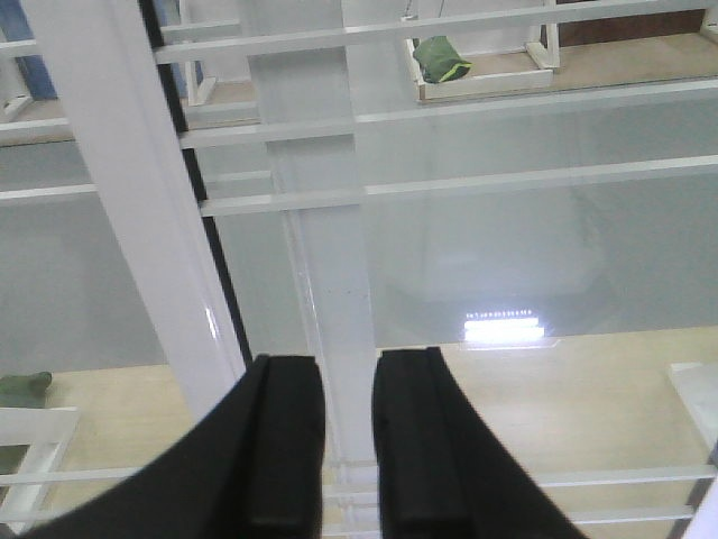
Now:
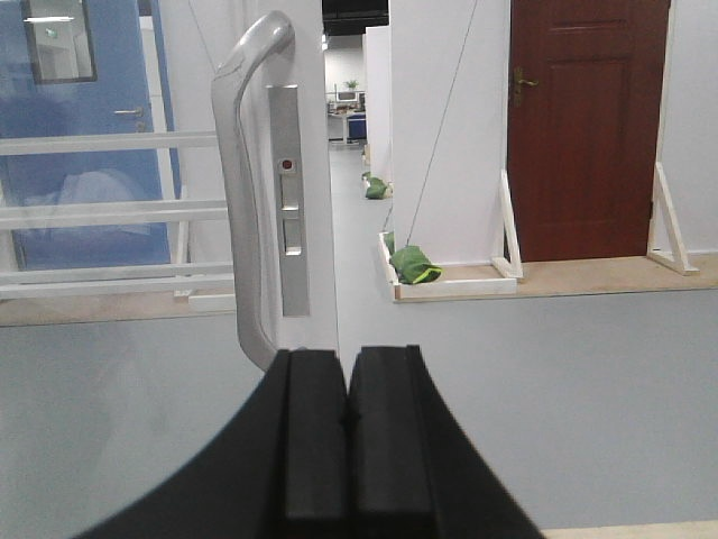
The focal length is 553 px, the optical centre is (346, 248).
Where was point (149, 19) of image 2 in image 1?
out of view
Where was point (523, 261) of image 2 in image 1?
[561, 45]
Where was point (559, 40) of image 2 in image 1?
out of view
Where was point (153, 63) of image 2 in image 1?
out of view
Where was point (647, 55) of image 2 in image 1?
out of view
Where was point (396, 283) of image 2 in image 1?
[421, 82]
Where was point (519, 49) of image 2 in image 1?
out of view
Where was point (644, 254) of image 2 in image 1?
[697, 30]
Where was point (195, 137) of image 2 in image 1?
[188, 44]
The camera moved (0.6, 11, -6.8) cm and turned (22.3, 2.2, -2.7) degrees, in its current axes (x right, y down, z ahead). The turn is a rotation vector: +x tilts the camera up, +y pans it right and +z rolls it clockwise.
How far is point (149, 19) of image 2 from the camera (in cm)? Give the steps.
Same point in image 1: out of view, so can't triangulate
Depth ~ 47.9 cm
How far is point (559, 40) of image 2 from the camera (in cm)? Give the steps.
Same point in image 1: out of view, so can't triangulate
Depth ~ 284.8 cm
